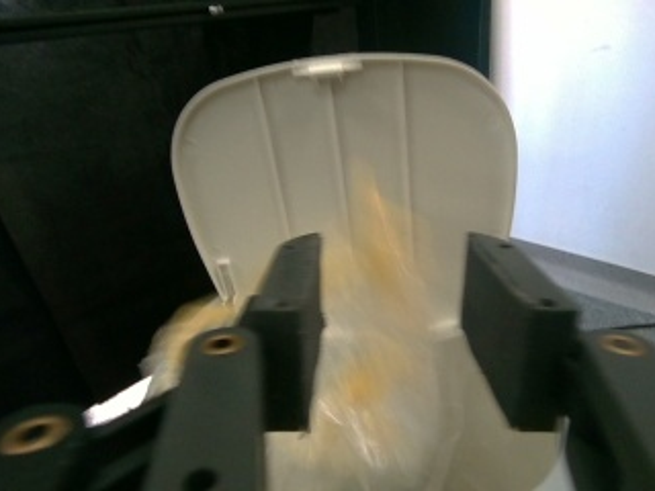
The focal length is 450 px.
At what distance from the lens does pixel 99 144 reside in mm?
1004

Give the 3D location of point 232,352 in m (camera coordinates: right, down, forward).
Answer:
(-0.015, 0.017, 0.070)

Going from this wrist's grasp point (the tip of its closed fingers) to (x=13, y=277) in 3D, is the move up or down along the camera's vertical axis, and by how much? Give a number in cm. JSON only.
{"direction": "down", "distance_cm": 6.1}

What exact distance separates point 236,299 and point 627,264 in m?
1.692

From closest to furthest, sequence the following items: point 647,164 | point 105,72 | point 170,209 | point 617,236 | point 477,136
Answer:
1. point 477,136
2. point 105,72
3. point 170,209
4. point 647,164
5. point 617,236

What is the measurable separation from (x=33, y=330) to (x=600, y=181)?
1709mm

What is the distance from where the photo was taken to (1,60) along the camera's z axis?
86.3 centimetres

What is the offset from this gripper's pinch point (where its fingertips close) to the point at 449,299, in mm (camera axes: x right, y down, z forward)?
(52, 24, 132)

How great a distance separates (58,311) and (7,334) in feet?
0.337

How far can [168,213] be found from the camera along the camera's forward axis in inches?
45.23

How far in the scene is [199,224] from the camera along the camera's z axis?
249 mm

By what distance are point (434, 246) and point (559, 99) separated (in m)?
1.507

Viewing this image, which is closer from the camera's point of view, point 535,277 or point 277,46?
point 535,277

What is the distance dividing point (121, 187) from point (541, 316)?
112.4 centimetres

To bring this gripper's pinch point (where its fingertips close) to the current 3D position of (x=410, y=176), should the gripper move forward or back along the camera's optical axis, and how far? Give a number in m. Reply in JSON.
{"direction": "forward", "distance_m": 0.108}

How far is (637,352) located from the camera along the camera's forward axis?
0.064m

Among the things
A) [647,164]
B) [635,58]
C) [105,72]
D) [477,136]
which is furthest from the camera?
[647,164]

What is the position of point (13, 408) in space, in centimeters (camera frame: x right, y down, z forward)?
(-72.4, 37.7, 107.1)

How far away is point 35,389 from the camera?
1091 millimetres

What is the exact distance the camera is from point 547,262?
5.666 ft

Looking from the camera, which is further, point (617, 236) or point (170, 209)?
point (617, 236)

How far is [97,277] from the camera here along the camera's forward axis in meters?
1.094

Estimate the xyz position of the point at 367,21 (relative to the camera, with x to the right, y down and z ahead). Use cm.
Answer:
(11.8, -64.9, 127.7)

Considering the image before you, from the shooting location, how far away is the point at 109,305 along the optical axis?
113.5cm

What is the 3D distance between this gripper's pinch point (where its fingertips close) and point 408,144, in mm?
117

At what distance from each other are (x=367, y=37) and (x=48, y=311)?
1102mm

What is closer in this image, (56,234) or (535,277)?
(535,277)
